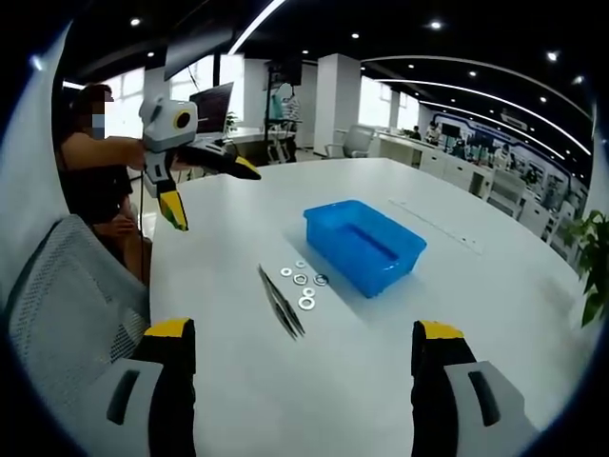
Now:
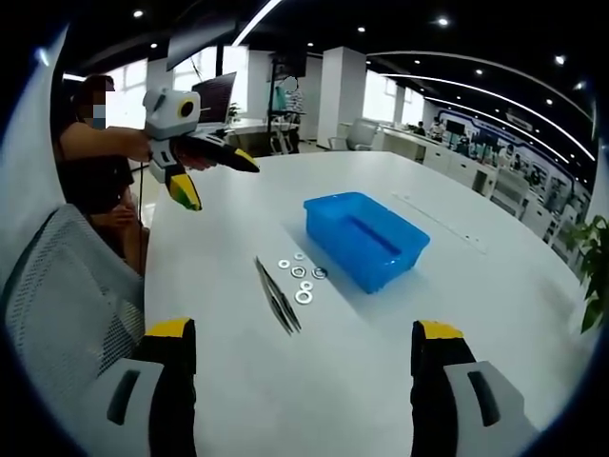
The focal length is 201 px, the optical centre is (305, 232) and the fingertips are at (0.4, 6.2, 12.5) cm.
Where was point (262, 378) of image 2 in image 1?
[266, 382]
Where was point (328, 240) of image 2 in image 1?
[328, 248]
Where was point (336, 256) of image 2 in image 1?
[336, 263]
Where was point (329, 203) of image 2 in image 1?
[328, 211]
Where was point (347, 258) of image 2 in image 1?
[347, 265]
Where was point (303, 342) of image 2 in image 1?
[305, 347]
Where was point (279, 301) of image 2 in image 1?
[283, 307]
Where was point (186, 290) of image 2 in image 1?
[191, 300]
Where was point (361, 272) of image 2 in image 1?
[360, 278]
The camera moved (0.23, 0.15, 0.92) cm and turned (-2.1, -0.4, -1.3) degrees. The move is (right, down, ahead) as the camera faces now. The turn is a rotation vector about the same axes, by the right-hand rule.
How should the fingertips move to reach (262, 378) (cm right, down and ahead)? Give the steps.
In image 1: (266, 382)
Lens distortion: too large to triangulate
Depth by eye: about 14.1 cm
Right of the camera: about -3.9 cm
Down from the camera: about 13.0 cm
Offset = (right, down, depth) - fingertips = (-3.9, 13.0, 14.1) - (0.4, 6.2, 12.5) = (-4.3, 6.8, 1.6) cm
Would the fingertips close on that exact spot? no
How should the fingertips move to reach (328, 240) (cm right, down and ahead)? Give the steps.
In image 1: (328, 248)
Lens distortion: small
With the camera's turn undone = (328, 248) rotated by (2.1, 0.4, 1.3) degrees = (329, 241)
Disparity in x = 329 - 328 = 1 px, too small to triangulate
Depth by eye: about 27.8 cm
Right of the camera = (x - centre x) * depth / focal length = (328 - 305) * 27.8 / 201 = 3.2 cm
Down from the camera = (y - centre y) * depth / focal length = (240 - 232) * 27.8 / 201 = 1.1 cm
Offset = (right, down, depth) - fingertips = (3.2, 1.1, 27.8) - (0.4, 6.2, 12.5) = (2.8, -5.1, 15.3) cm
Would the fingertips close on that exact spot? no
